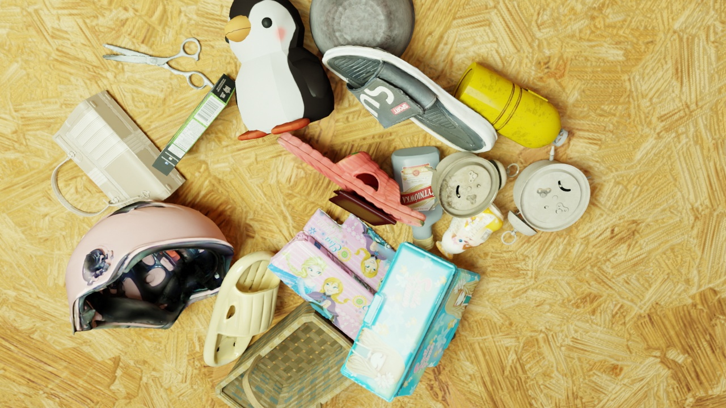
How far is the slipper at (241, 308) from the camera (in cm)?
86.9
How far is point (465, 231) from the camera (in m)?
0.77
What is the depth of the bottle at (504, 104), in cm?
72.5
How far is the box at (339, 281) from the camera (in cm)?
82.9
